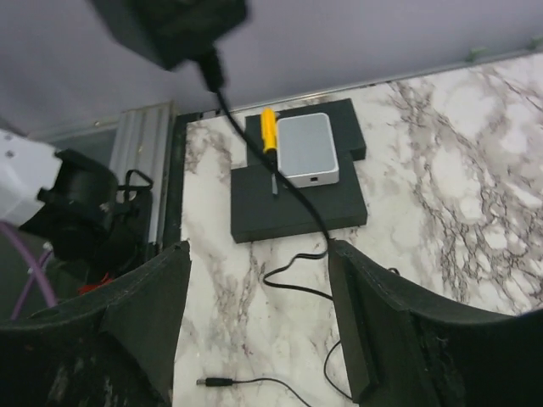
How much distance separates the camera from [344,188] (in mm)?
397

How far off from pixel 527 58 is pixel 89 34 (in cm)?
66.3

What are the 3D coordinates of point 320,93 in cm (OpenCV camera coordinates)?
(7.8, -19.1, 56.4)

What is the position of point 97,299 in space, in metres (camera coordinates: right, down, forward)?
(-0.044, 0.024, 0.083)

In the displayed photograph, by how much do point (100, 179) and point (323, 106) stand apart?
311 millimetres

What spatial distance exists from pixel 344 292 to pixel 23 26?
57.8 cm

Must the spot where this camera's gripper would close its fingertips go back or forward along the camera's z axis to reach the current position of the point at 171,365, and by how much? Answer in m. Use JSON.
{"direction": "back", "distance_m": 0.030}

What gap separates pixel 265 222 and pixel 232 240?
53 millimetres

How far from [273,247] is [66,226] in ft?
0.705

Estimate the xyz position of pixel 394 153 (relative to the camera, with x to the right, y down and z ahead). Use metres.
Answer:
(0.163, -0.071, 0.447)

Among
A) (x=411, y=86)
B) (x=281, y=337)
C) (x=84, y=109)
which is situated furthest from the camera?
(x=84, y=109)

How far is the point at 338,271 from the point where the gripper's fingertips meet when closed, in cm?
3.7

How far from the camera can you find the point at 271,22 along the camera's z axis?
1.608ft

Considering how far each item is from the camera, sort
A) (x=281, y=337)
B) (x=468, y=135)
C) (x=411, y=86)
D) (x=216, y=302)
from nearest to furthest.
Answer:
1. (x=281, y=337)
2. (x=216, y=302)
3. (x=468, y=135)
4. (x=411, y=86)

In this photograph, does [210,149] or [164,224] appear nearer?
[164,224]

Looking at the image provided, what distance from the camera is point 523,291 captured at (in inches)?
12.80

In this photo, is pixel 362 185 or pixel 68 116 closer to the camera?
pixel 362 185

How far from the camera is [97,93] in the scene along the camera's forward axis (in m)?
0.555

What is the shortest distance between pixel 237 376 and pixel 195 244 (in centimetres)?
16.3

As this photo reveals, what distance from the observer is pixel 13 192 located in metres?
0.272

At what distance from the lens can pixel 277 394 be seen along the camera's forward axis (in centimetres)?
30.9

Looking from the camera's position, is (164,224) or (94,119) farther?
(94,119)

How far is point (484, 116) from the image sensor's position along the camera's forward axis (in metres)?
0.459

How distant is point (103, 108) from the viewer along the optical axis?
579mm

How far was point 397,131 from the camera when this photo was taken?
468mm

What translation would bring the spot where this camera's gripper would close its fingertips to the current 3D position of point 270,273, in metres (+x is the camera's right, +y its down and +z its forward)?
(0.001, 0.057, 0.228)

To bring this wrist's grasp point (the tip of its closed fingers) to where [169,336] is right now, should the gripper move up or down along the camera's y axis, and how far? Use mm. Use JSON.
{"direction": "down", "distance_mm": 26}
